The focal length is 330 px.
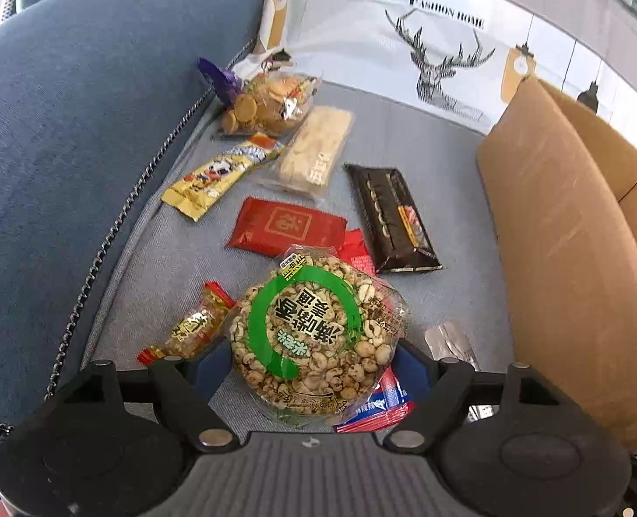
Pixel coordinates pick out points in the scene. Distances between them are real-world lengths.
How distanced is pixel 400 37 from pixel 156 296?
48.5 cm

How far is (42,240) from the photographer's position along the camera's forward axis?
0.364ft

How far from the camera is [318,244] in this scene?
0.226 meters

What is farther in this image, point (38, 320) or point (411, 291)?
point (411, 291)

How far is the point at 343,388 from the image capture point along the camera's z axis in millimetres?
132

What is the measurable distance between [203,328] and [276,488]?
0.144 meters

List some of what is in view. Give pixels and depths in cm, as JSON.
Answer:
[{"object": "round puffed snack", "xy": [311, 336], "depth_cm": 13.5}, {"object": "grey cushion", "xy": [413, 148], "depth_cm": 32.8}]

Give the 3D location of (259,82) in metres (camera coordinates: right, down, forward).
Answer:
(-0.051, -0.155, 0.252)

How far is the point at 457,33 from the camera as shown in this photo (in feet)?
1.291

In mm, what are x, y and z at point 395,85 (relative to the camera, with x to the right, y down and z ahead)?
(110, -248, 409)

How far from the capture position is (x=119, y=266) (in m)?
0.188

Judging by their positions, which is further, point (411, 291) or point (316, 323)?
point (411, 291)

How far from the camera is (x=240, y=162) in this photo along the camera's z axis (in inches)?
9.59

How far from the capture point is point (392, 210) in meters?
0.253

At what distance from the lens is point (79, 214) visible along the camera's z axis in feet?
0.454

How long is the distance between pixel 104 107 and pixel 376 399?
23.0cm

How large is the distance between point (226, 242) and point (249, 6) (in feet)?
0.991

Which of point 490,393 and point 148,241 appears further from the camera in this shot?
point 148,241
